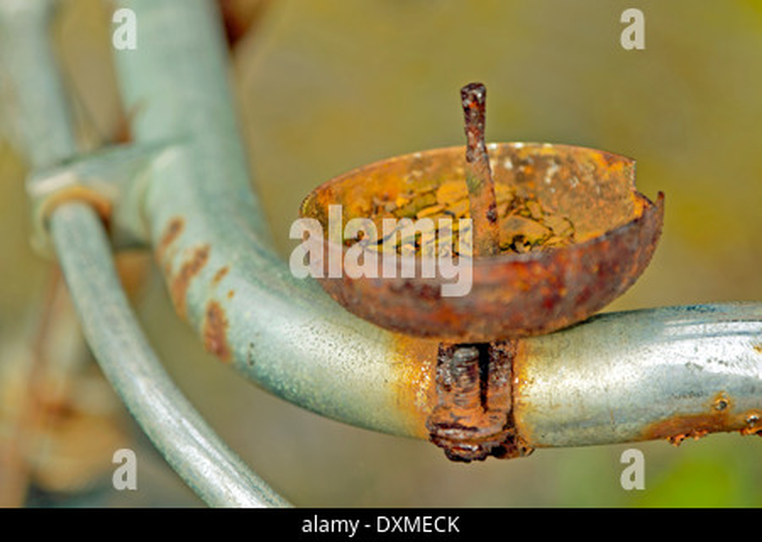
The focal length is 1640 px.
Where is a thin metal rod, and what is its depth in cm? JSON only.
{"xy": [146, 370], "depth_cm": 31.7}
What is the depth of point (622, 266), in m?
0.26
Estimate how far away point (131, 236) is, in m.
0.37
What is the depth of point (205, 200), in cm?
33.8
